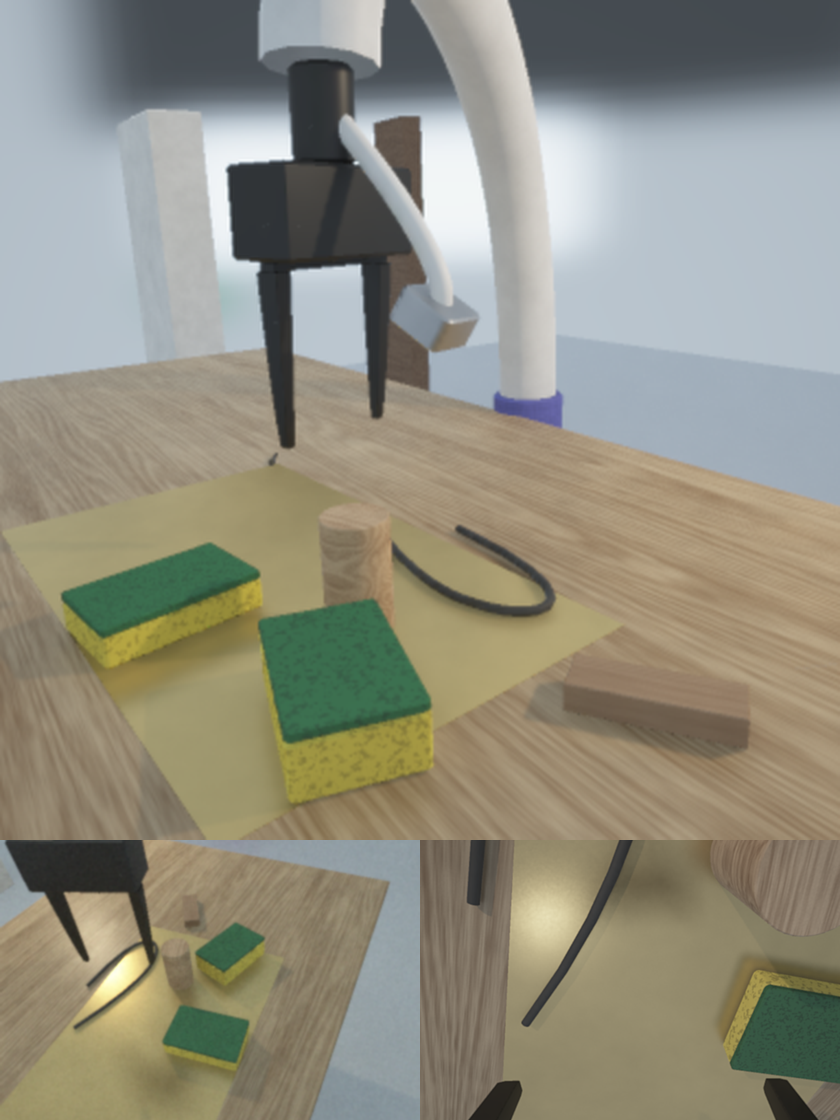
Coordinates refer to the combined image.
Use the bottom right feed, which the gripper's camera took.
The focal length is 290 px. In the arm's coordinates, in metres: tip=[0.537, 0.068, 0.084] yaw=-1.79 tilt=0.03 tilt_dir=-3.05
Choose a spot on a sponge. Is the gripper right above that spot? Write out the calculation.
Sponge: at (808, 1029)
Going straight down, the gripper lands at: (642, 962)
Offset right in the picture ≈ 0.106 m
Offset up in the picture ≈ -0.037 m
Picture right, in the arm's axes = (cos(yaw), sin(yaw)) = (cos(-1.79), sin(-1.79)) = (-0.217, -0.976)
Picture up, in the arm's axes = (-sin(yaw), cos(yaw)) = (0.976, -0.217)
Move = offset right × picture right + offset up × picture up = 0.106 × (-0.217, -0.976) + (-0.037) × (0.976, -0.217) = (-0.059, -0.095) m
Goal = tip + move = (0.537, 0.068) + (-0.059, -0.095) = (0.478, -0.027) m
Distance to move = √((-0.059)² + (-0.095)²) = 0.112 m
Lined up (within 0.02 m)? 0.112 ≥ 0.02, so no
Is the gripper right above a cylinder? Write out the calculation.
Cylinder: at (801, 869)
Going straight down, the gripper lands at: (642, 962)
Offset right in the picture ≈ 0.051 m
Offset up in the picture ≈ 0.066 m
Picture right, in the arm's axes = (cos(yaw), sin(yaw)) = (cos(-1.79), sin(-1.79)) = (-0.217, -0.976)
Picture up, in the arm's axes = (-sin(yaw), cos(yaw)) = (0.976, -0.217)
Move = offset right × picture right + offset up × picture up = 0.051 × (-0.217, -0.976) + 0.066 × (0.976, -0.217) = (0.053, -0.064) m
Goal = tip + move = (0.537, 0.068) + (0.053, -0.064) = (0.590, 0.004) m
Distance to move = √(0.053² + (-0.064)²) = 0.083 m
Lined up (within 0.02 m)? 0.083 ≥ 0.02, so no
